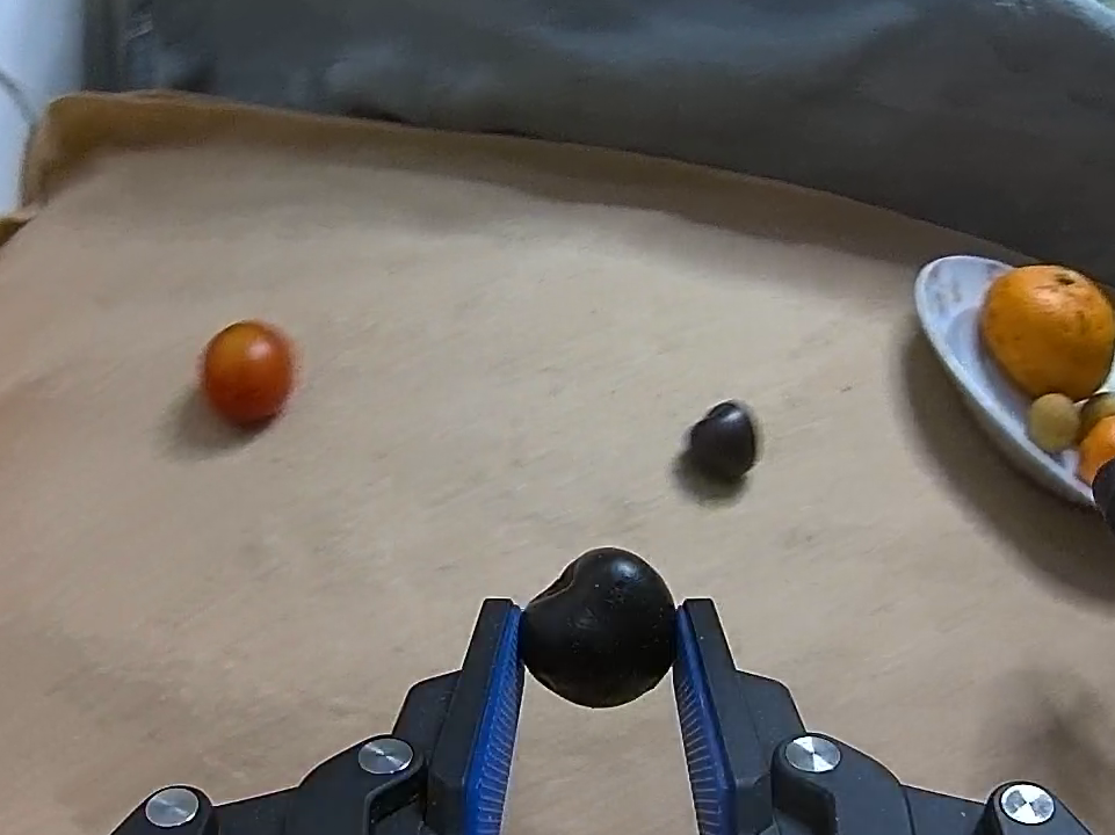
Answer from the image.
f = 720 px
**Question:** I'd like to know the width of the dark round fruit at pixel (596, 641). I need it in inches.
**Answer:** Approximately 1.0 inches.

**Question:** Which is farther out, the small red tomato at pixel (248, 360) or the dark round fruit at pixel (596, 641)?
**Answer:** The small red tomato.

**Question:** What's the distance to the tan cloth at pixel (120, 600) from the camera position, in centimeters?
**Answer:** Approximately 15.2 centimeters.

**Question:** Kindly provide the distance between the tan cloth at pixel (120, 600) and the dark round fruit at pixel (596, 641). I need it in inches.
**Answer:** Approximately 5.2 inches.

